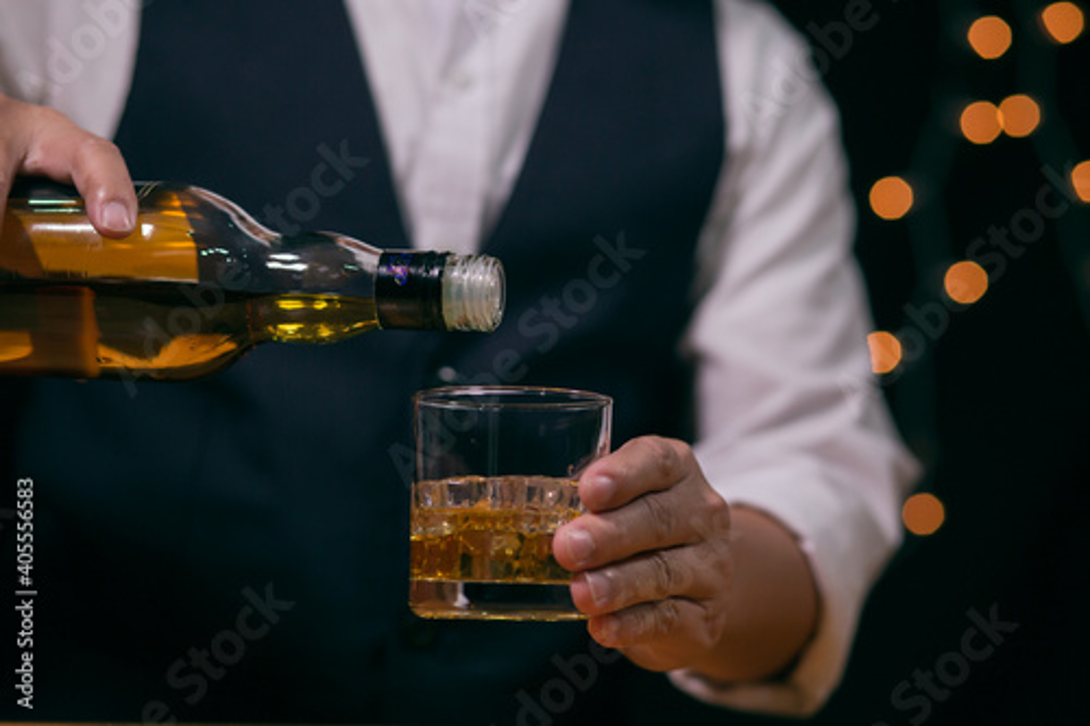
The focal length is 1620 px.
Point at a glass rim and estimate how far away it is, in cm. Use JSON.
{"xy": [511, 397], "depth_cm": 68.7}
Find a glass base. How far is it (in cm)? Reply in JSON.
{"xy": [493, 600], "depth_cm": 66.6}
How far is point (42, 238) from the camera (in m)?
0.675
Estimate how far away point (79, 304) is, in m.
0.687
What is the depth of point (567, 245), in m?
1.015
